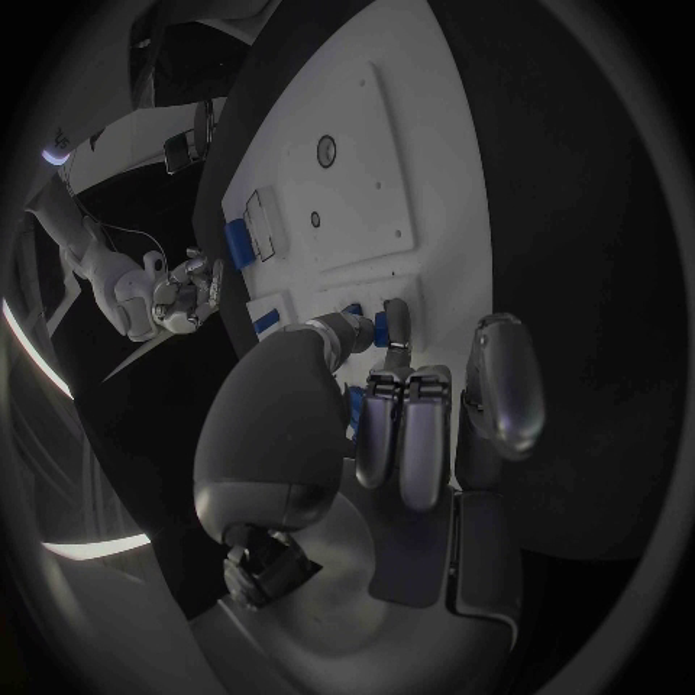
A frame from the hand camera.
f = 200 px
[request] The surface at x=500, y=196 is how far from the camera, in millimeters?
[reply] 81 mm.
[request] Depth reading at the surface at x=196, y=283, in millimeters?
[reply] 217 mm.
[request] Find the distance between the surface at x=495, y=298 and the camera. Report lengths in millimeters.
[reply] 107 mm.
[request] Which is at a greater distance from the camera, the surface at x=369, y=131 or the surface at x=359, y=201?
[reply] The surface at x=359, y=201.
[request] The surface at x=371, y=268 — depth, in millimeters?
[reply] 159 mm.
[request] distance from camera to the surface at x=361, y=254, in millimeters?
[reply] 149 mm.
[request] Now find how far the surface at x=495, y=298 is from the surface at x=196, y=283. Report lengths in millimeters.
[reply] 335 mm.
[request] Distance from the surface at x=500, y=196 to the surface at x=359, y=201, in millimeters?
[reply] 96 mm.
